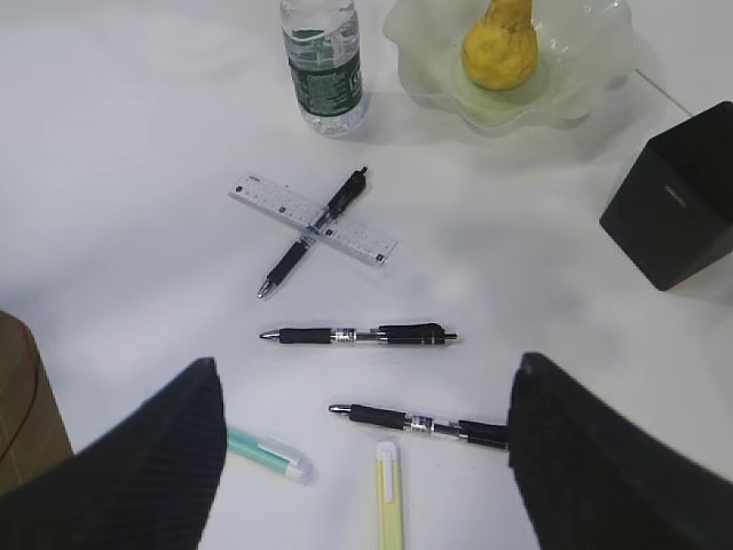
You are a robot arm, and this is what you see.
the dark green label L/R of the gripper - left
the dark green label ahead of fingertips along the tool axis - 0.381 metres
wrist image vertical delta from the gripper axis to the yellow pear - up: 0.030 metres
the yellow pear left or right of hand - right
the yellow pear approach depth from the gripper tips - 0.410 metres
